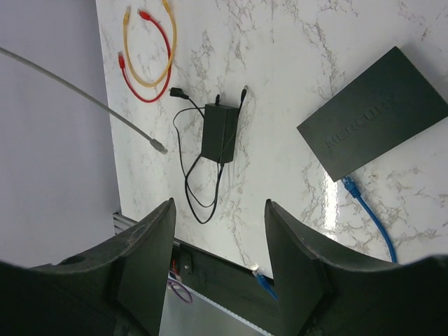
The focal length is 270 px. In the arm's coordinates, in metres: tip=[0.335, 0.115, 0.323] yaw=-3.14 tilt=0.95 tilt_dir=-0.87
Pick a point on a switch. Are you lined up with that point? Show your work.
Switch: at (374, 113)
Where the gripper would land if it went straight down: (364, 152)
Offset right in the image ≈ 0.008 m
Offset up in the image ≈ 0.051 m
Image right, in the arm's axes = (cos(yaw), sin(yaw)) = (cos(-3.14), sin(-3.14)) = (-1.000, -0.002)
Image up, in the arm's axes = (-sin(yaw), cos(yaw)) = (0.002, -1.000)
Move = offset right * image right + offset up * image up = 0.008 * (-1.000, -0.002) + 0.051 * (0.002, -1.000) = (-0.008, -0.051) m
New position = tip + move = (0.335, 0.115) + (-0.008, -0.051) = (0.327, 0.064) m
Length of the move = sqrt((-0.008)^2 + (-0.051)^2) = 0.052 m
Lined up (within 0.02 m)? 0.052 >= 0.02, so no
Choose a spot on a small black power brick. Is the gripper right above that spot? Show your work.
Small black power brick: at (219, 133)
Where the gripper would land if it went straight down: (364, 152)
Offset right in the image ≈ -0.247 m
Offset up in the image ≈ 0.014 m
Image right, in the arm's axes = (cos(yaw), sin(yaw)) = (cos(-3.14), sin(-3.14)) = (-1.000, -0.002)
Image up, in the arm's axes = (-sin(yaw), cos(yaw)) = (0.002, -1.000)
Move = offset right * image right + offset up * image up = -0.247 * (-1.000, -0.002) + 0.014 * (0.002, -1.000) = (0.247, -0.014) m
New position = tip + move = (0.335, 0.115) + (0.247, -0.014) = (0.582, 0.101) m
Length of the move = sqrt(0.247^2 + (-0.014)^2) = 0.247 m
Lined up (within 0.02 m)? 0.247 >= 0.02, so no
